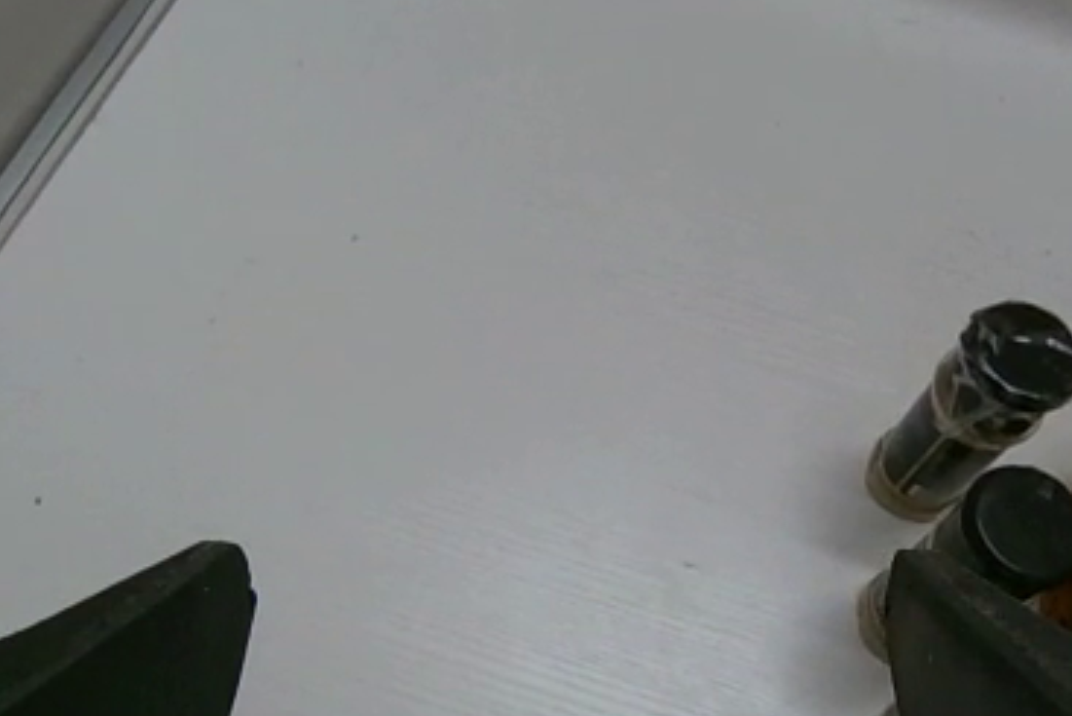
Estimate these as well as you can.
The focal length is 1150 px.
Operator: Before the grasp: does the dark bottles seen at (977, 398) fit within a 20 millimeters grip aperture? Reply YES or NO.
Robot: NO
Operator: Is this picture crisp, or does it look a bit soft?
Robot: It looks a bit soft, with fine details slightly blurred.
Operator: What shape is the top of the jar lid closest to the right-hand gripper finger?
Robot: Round, like a disc
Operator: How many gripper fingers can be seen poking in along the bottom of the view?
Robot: Two gripper fingers are visible.
